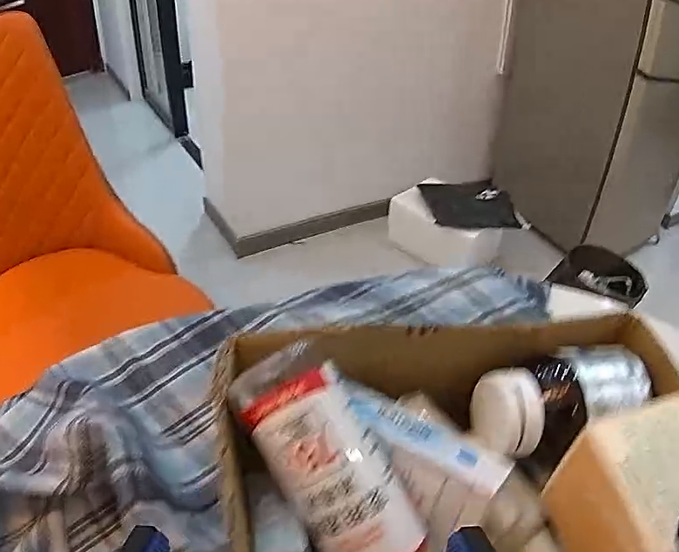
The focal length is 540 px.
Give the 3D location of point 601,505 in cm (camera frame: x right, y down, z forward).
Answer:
(9.8, 7.9, 16.7)

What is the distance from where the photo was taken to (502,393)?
0.715ft

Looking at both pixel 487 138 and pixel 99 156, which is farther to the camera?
pixel 99 156

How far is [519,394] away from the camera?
21.7 cm

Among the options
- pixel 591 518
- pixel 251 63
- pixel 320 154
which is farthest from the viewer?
pixel 320 154

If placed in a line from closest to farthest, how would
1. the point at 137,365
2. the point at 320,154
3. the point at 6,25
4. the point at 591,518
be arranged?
1. the point at 591,518
2. the point at 137,365
3. the point at 6,25
4. the point at 320,154

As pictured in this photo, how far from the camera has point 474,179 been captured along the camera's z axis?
1963 mm

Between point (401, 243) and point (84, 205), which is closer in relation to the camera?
point (84, 205)

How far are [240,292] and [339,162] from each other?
0.506 m

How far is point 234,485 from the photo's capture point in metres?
0.163

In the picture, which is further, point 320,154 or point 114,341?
point 320,154

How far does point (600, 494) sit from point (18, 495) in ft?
0.909

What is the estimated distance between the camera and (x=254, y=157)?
1.500 m

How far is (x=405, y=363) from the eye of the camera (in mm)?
231

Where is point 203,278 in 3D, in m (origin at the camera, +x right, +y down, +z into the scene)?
(-0.411, -0.001, 1.595)

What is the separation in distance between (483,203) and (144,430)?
1421 mm

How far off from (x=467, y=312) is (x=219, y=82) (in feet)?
3.908

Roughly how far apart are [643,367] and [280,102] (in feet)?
4.405

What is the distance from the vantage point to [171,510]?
21.3cm

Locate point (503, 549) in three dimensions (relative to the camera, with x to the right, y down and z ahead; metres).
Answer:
(0.075, 0.117, 0.206)

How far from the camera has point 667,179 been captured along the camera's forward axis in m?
1.644

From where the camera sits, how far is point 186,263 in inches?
65.00

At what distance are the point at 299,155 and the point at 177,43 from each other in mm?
1036
